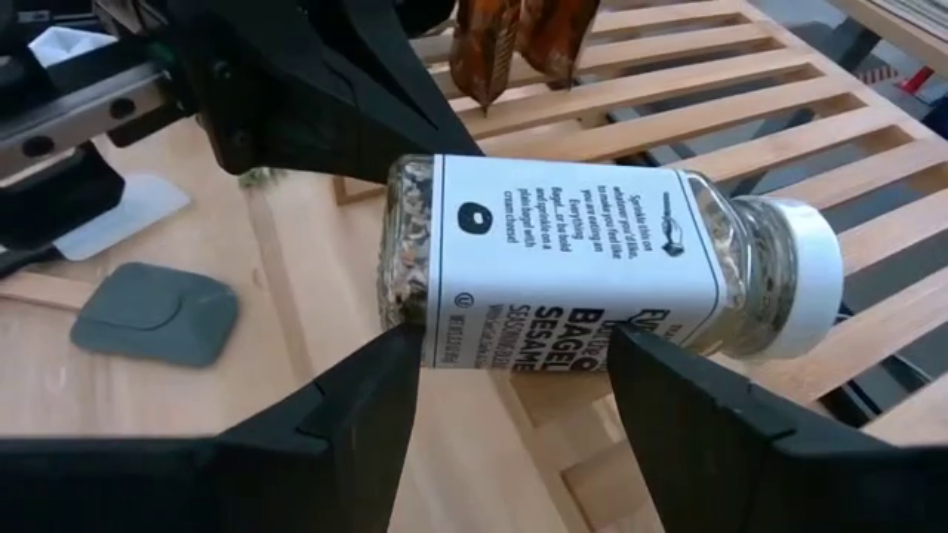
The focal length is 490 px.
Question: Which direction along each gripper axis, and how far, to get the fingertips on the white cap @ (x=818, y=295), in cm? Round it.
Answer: 8 to the right / 1 up / 1 forward

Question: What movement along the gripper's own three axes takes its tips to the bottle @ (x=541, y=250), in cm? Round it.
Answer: 0 to the right / 2 up / 0 forward

